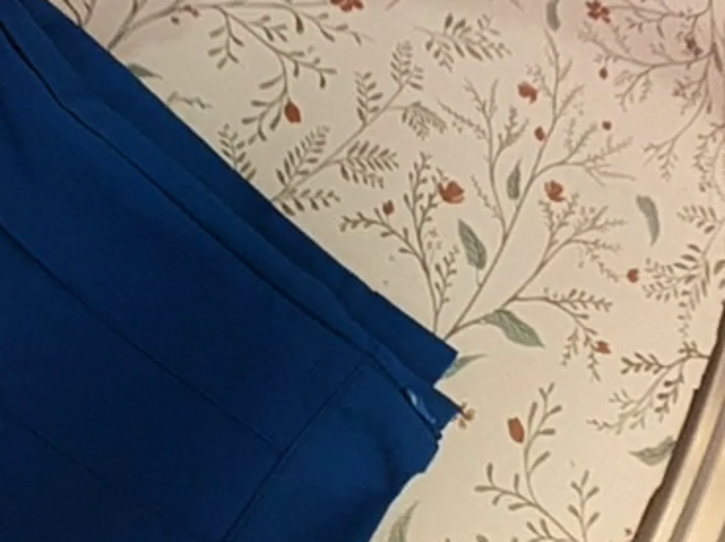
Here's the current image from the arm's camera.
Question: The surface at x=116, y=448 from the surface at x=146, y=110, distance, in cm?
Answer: That's roughly 14.0 cm.

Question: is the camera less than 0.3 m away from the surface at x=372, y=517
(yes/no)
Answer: Yes

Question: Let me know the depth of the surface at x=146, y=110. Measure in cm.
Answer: Roughly 26.6 cm from the viewpoint.

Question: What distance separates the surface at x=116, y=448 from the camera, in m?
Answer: That's 0.214 m.

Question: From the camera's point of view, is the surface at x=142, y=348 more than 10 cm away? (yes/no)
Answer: Yes

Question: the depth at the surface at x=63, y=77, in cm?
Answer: That's 24.7 cm.

